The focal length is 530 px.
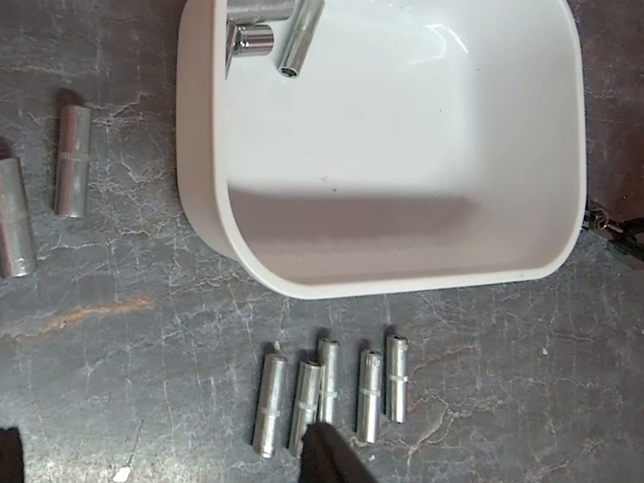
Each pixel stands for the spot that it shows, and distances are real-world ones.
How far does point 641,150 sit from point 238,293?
40.6 cm

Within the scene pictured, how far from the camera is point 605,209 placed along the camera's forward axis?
20.24 inches

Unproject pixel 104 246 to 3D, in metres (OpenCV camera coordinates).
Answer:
(-0.104, 0.004, 0.244)

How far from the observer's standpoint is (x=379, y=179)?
1.154 ft

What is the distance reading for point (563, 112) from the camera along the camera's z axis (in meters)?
0.368

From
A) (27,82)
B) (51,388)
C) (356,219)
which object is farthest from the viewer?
(356,219)

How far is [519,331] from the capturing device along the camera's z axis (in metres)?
0.449

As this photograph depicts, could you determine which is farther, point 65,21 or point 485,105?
point 485,105

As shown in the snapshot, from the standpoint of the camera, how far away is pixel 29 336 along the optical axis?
0.224m

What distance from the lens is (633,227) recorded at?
0.500m

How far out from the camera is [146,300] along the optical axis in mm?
261

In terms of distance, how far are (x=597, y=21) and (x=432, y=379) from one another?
314 millimetres

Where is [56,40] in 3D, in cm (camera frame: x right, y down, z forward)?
(-12.2, -8.7, 21.9)

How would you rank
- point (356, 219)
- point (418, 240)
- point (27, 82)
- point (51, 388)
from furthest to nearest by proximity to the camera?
1. point (418, 240)
2. point (356, 219)
3. point (51, 388)
4. point (27, 82)

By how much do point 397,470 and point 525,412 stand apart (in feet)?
0.407

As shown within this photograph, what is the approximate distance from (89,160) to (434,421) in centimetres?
27.7

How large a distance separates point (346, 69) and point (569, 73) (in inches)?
5.13

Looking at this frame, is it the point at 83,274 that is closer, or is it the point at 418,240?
the point at 83,274

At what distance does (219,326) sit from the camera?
0.949ft

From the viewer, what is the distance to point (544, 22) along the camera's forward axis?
1.163 ft

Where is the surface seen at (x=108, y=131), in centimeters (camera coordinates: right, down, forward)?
(-10.2, -4.9, 24.0)

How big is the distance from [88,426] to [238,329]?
0.089 metres

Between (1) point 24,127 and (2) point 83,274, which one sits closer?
(1) point 24,127
